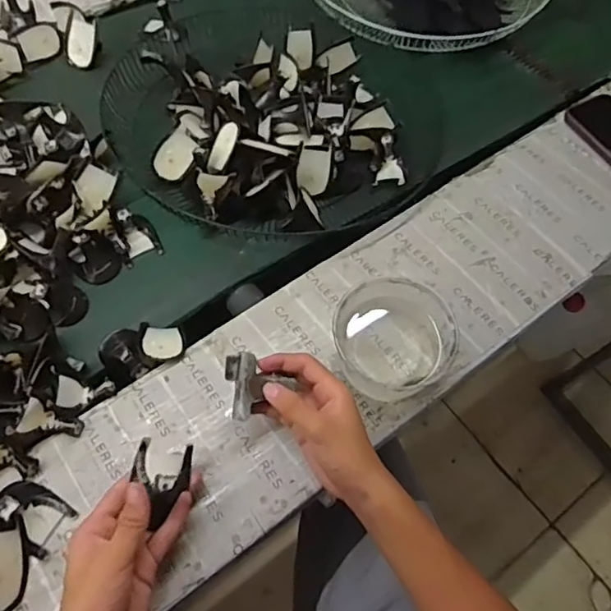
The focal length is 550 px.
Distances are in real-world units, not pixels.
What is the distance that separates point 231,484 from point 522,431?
1086 millimetres

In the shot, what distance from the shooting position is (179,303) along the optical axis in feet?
2.062

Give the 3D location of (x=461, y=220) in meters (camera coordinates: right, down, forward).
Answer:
(0.187, -0.102, 0.661)

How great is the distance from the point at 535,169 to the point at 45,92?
694mm

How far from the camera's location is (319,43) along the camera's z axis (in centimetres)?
83.5

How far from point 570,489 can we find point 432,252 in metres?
0.992

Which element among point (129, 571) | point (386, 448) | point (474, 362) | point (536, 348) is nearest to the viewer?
point (129, 571)

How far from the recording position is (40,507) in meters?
0.493

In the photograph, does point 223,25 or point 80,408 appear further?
point 223,25

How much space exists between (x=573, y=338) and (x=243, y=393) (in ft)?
4.060

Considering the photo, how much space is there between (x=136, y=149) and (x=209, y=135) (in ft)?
0.311

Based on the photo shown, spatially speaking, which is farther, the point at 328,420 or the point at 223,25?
the point at 223,25

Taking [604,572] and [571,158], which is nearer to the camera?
[571,158]

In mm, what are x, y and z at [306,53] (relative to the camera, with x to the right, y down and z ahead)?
(2, -369, 809)

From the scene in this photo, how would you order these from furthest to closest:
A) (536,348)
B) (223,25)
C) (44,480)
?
(536,348)
(223,25)
(44,480)

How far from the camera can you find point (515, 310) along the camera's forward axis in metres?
0.604

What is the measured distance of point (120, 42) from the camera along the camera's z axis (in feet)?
2.774

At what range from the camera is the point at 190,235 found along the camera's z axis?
666mm

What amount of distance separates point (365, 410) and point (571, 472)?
104.9 cm

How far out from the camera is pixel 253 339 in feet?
1.912

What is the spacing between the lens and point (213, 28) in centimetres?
88.0

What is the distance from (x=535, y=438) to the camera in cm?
138.7

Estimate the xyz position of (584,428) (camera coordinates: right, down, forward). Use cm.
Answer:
(70.3, 31.0, 139.2)
